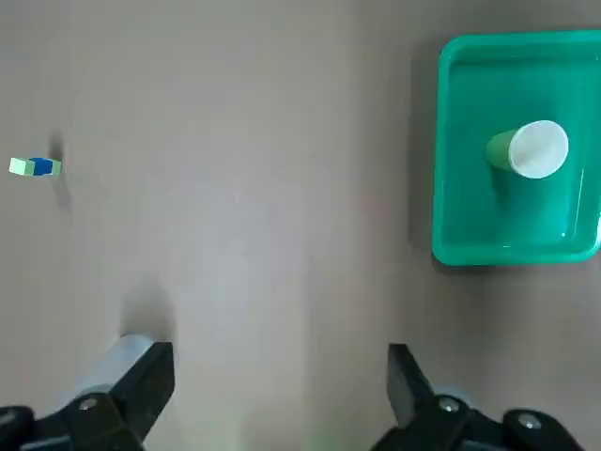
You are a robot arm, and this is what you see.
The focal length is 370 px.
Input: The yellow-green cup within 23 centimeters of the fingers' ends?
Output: no
